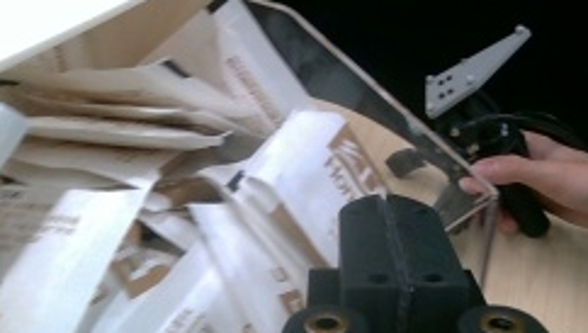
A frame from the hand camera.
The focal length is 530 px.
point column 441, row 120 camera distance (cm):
42.1
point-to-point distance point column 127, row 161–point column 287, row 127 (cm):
4.7
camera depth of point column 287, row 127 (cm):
16.3
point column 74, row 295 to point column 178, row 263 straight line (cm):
2.4
